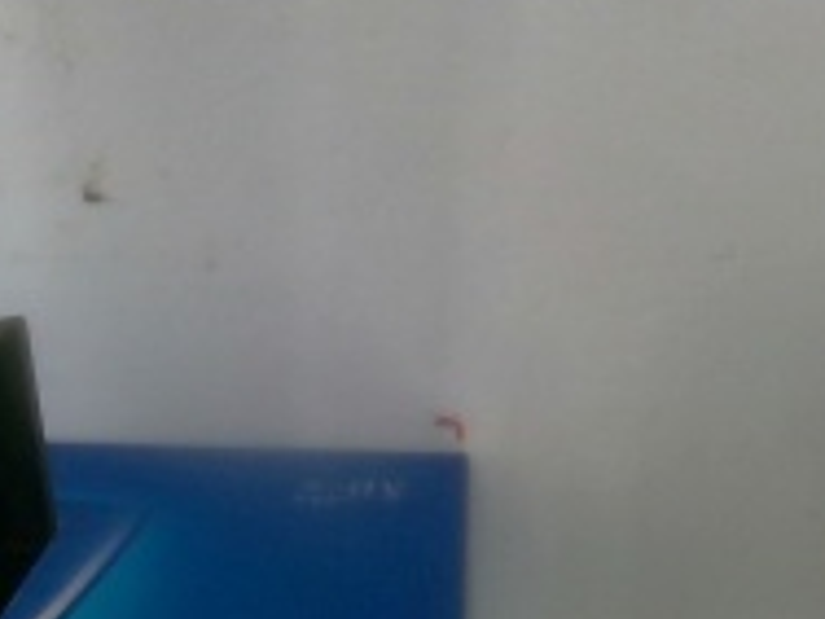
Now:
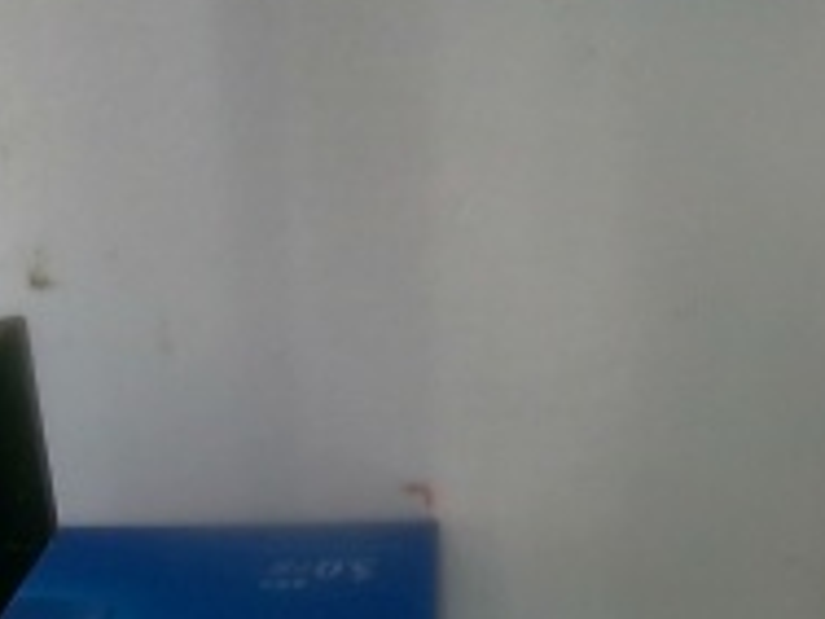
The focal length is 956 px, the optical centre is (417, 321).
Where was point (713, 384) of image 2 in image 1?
[745, 331]
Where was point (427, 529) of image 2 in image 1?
[456, 463]
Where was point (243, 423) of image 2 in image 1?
[281, 347]
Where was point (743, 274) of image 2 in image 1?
[781, 221]
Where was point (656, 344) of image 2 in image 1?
[691, 288]
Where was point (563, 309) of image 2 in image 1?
[602, 248]
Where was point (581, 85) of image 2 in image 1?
[632, 25]
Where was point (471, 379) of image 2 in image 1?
[508, 314]
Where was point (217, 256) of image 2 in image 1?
[267, 179]
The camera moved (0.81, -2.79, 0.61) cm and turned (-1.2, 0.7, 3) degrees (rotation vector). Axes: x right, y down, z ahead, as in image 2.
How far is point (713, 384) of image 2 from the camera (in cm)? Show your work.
In image 1: (745, 331)
Lens distortion: small
Without the rotation = (745, 331) rotated by (1.2, -0.7, -3) degrees = (732, 294)
Parallax in y = 294 − 384 = -90 px
Pixels from centre = 294 − 321 = -27 px
Depth = (focal length × move down − pixels from centre × move ahead) ÷ parallax = (956 × (-2.79) − (-27) × 0.61) ÷ (-90) = (-2667.24 − (-16.47)) ÷ (-90) = -2650.77 ÷ (-90) = 29.5 cm
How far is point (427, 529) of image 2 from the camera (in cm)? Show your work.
In image 1: (456, 463)
Lens distortion: small
Without the rotation = (456, 463) rotated by (1.2, -0.7, -3) degrees = (451, 441)
Parallax in y = 441 − 529 = -88 px
Pixels from centre = 441 − 321 = 120 px
Depth = (focal length × move down − pixels from centre × move ahead) ÷ parallax = (956 × (-2.79) − 120 × 0.61) ÷ (-88) = (-2667.24 − 73.2) ÷ (-88) = -2740.44 ÷ (-88) = 31.1 cm
